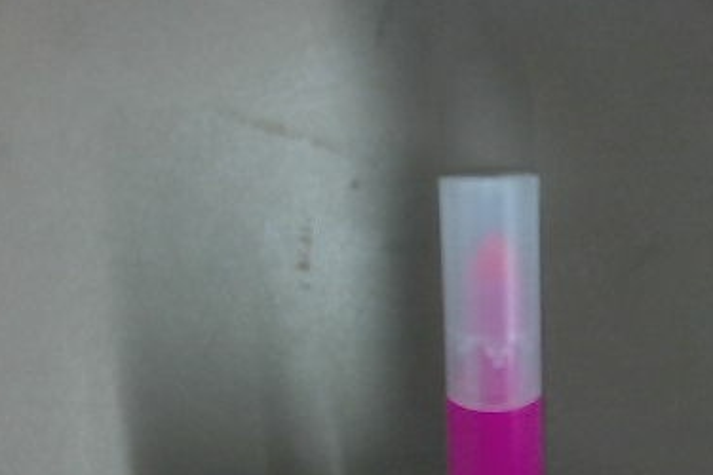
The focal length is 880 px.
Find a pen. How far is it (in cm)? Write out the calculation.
Pixel: (487, 211)
Edges: (450, 456), (543, 453)
Apparent size = √((543 - 450)² + (456 - 453)²) = 93 px
Real size ≈ 1.6 cm
Depth = focal length · real size / apparent size = 880 · 1.6 / 93 = 15.1 cm
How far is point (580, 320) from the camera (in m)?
0.148
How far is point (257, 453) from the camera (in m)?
0.151
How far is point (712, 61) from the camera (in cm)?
14.1
